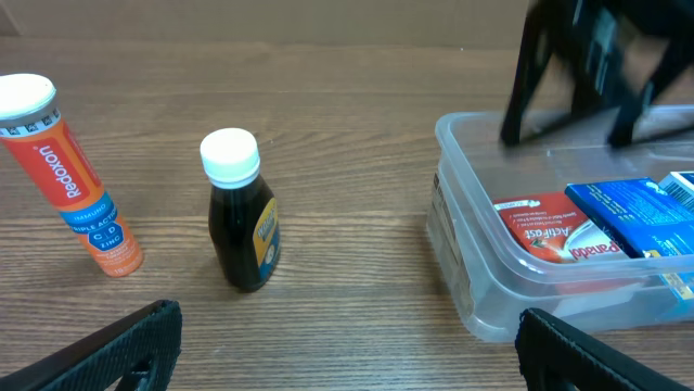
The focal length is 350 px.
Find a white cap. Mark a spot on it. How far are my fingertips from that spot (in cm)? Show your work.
Where the fingertips would meet: pixel (344, 321), depth ≈ 9.5 cm
White cap: pixel (230, 155), depth ≈ 18.0 cm
Ahead = object depth − fingertip depth = 18.0 − 9.5 = 8.5 cm
Right of the fingertips ≈ -5.9 cm
Down from the fingertips ≈ -5.4 cm
Total distance = √(ahead² + right² + down²) = √(8.5² + (-5.9)² + (-5.4)²) = 11.7 cm
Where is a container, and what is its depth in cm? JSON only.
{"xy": [603, 294], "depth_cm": 19.4}
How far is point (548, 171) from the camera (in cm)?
29.2
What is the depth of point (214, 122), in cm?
39.7
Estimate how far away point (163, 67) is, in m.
0.48
